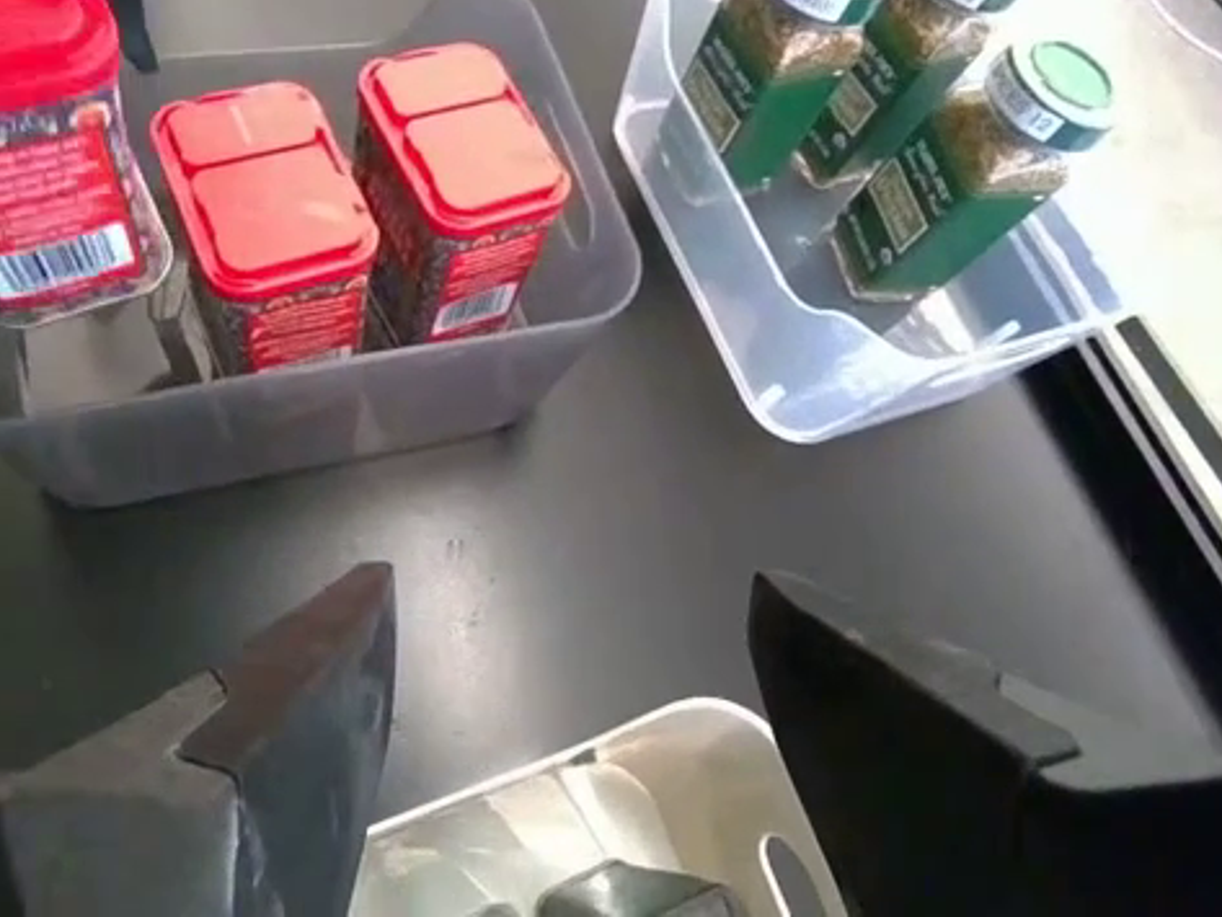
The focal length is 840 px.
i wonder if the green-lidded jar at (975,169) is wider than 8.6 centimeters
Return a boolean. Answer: False
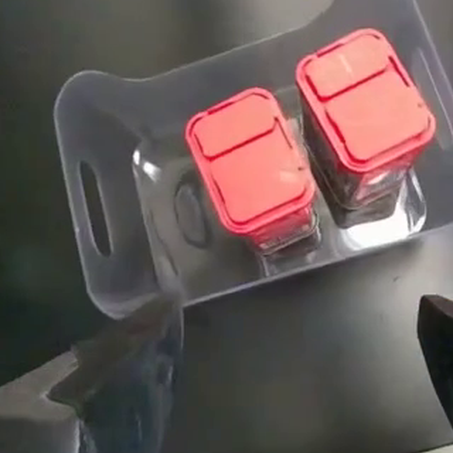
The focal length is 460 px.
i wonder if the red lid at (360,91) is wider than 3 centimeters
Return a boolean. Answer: True
